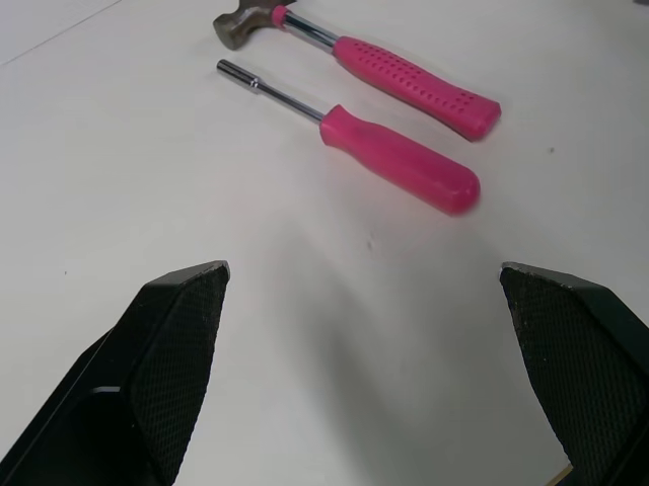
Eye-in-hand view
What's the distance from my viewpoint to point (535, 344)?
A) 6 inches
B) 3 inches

B)

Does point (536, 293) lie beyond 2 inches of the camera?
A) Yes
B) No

A)

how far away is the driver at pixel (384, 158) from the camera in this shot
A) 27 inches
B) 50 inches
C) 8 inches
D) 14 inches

C)

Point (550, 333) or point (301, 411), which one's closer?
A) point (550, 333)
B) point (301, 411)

A)

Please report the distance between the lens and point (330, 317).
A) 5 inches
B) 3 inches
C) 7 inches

C)

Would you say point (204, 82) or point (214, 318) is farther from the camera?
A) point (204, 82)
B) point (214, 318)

A)

